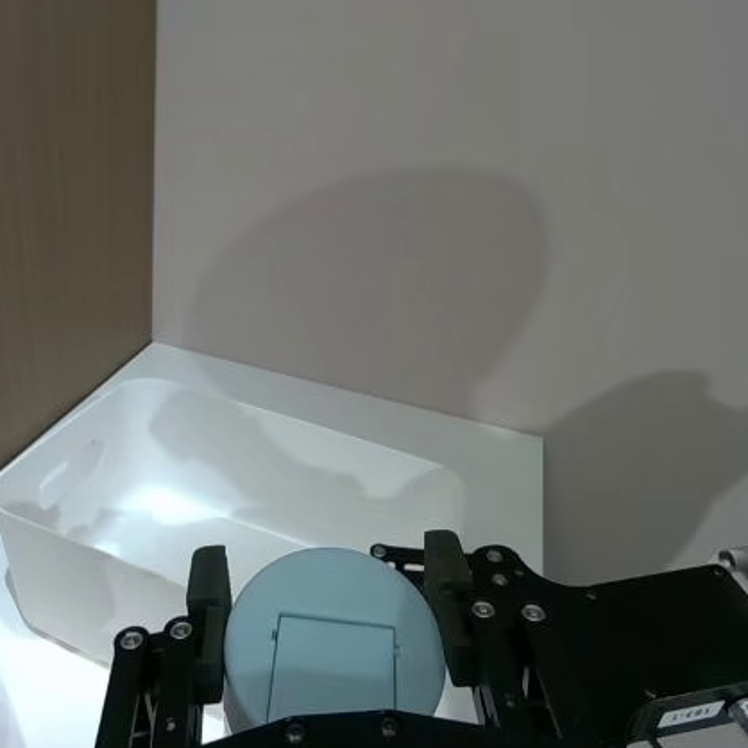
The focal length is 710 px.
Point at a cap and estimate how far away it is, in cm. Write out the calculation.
Location: (331, 643)
Edge pixels: (224, 645), (436, 626)
Apparent size = sqrt((436 - 224)^2 + (645 - 626)^2) = 213 px
Physical size: about 5.0 cm
Distance = focal length * physical size / apparent size = 710 * 5.0 / 213 = 16.7 cm
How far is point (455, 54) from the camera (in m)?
0.660
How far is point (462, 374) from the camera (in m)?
0.787
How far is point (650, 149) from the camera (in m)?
0.641
